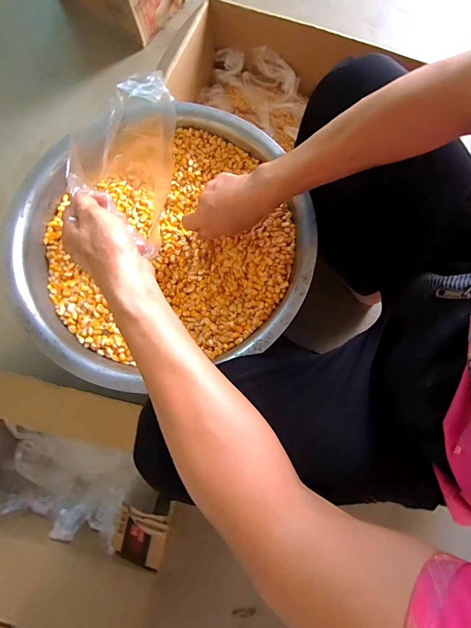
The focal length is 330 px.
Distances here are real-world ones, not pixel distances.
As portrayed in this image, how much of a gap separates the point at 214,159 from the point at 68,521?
2.017ft

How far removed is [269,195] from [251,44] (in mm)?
525

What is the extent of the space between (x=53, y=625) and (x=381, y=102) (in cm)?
74.2

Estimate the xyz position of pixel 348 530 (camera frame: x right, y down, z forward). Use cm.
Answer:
(7.3, 13.7, 22.9)

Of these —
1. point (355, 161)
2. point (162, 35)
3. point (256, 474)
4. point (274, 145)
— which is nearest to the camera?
point (256, 474)

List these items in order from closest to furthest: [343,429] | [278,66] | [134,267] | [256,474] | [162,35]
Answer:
1. [256,474]
2. [134,267]
3. [343,429]
4. [278,66]
5. [162,35]

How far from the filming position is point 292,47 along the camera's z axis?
2.018 feet

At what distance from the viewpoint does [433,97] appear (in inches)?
10.12

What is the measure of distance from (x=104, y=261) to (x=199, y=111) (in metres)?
0.328

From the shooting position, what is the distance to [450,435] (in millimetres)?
331

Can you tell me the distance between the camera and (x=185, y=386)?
261 mm

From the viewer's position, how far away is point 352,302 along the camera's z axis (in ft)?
2.312

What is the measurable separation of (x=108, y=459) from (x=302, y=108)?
80.1cm

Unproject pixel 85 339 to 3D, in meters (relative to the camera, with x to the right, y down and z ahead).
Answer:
(-0.197, 0.029, 0.446)

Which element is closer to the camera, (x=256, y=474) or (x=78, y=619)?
(x=256, y=474)

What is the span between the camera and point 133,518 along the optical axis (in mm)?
544

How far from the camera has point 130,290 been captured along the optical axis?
27.4 centimetres

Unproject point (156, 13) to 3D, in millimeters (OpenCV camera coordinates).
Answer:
(-211, -804, 786)

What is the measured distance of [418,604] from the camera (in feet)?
0.592

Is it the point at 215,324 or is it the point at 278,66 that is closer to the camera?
the point at 215,324

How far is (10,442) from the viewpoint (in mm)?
633

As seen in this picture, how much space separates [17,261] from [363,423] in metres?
0.465

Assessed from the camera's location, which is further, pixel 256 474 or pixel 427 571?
pixel 256 474
